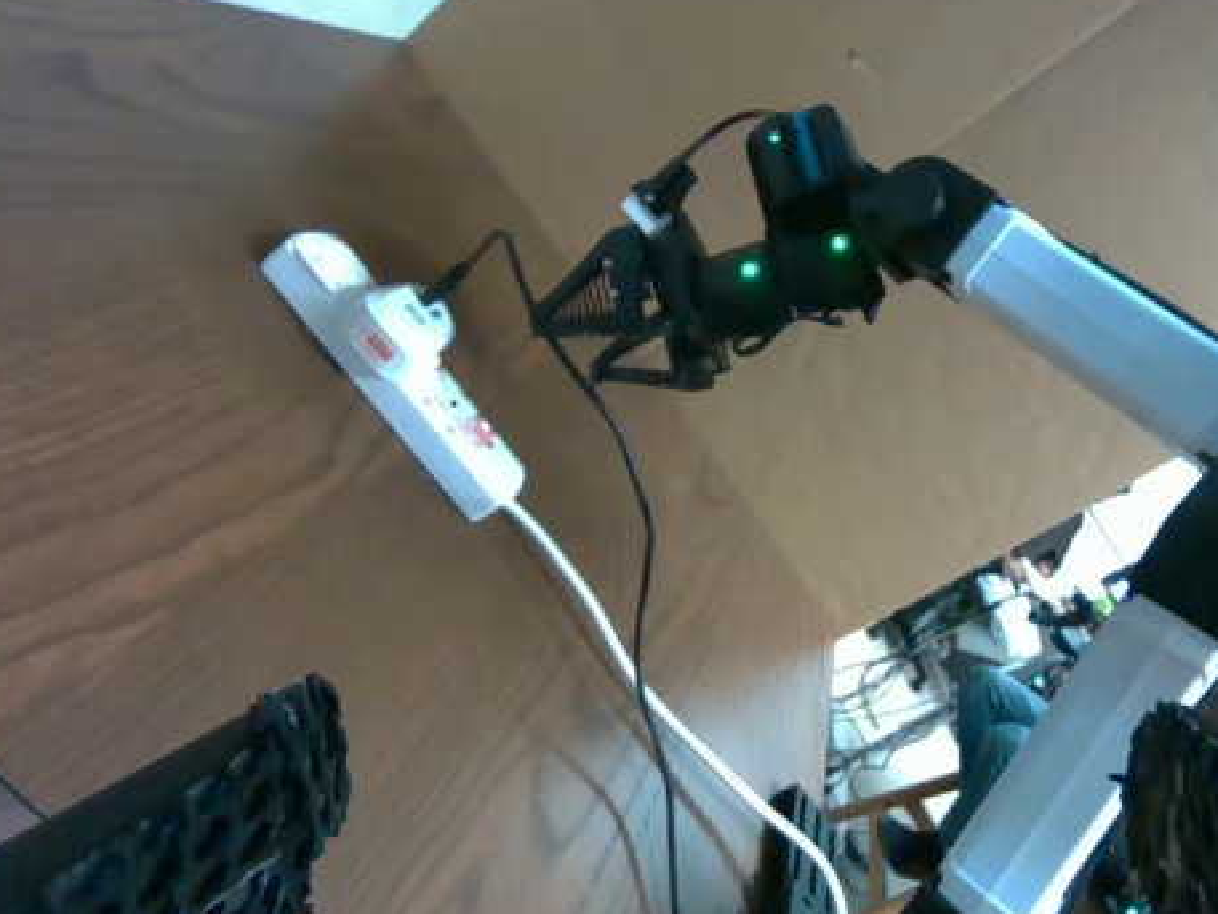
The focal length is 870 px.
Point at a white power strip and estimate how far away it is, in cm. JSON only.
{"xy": [315, 270], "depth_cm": 51.9}
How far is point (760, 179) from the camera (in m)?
0.563
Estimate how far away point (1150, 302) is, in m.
0.464
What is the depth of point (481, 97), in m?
0.913
